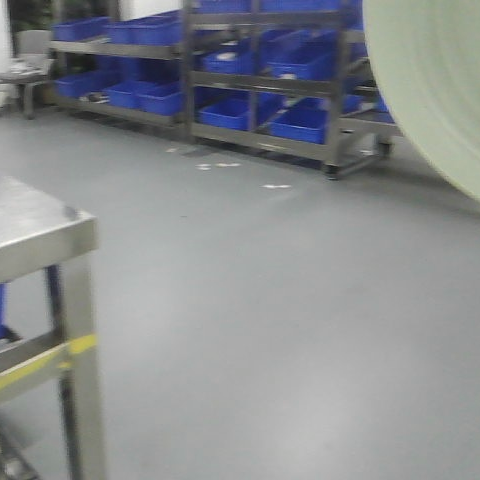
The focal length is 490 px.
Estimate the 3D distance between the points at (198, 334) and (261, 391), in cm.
34.8
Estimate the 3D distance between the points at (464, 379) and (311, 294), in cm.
61.4
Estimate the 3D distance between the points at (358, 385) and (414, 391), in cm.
15.3
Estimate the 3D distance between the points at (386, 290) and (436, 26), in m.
1.736
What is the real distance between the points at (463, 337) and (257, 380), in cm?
70.2
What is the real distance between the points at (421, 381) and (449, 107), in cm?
132.8
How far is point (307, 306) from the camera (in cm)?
177.2
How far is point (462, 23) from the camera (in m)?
0.242
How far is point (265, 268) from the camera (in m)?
2.079
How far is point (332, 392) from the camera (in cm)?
137.9
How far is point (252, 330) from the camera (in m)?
1.662
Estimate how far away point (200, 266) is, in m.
2.069
